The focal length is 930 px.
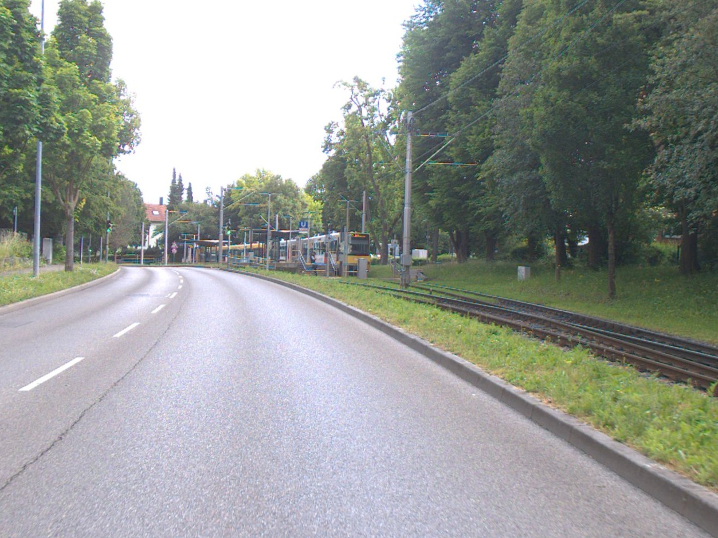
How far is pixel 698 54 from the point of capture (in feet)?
78.2

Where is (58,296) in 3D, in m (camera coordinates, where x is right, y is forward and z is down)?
(-8.74, 26.45, 0.77)

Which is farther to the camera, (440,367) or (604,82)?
(604,82)

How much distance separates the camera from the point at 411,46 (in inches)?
2694

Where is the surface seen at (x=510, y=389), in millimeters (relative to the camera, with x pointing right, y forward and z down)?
(1510, 9387, 1146)

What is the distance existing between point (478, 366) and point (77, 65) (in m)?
30.6

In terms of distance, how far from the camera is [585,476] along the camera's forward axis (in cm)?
633

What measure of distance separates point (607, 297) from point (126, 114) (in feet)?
66.7

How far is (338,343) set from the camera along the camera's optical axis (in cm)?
1458

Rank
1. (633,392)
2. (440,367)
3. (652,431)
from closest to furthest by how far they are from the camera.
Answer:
(652,431)
(633,392)
(440,367)

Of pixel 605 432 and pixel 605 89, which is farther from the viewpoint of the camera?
pixel 605 89

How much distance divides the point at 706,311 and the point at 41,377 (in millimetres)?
21217

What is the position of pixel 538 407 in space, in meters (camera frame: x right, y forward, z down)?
(1.61, 8.50, 1.19)

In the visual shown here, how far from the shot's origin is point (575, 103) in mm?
32125

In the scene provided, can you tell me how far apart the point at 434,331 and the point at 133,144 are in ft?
87.4

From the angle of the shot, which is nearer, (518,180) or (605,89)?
(605,89)

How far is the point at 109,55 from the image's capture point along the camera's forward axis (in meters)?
36.5

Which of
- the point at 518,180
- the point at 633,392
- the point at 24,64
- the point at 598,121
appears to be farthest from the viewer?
the point at 518,180

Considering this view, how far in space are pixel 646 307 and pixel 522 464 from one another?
24973mm

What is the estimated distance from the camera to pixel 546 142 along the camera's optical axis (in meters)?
32.9

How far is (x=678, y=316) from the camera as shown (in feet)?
87.6

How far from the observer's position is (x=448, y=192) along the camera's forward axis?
190 feet

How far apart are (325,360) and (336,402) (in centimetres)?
337
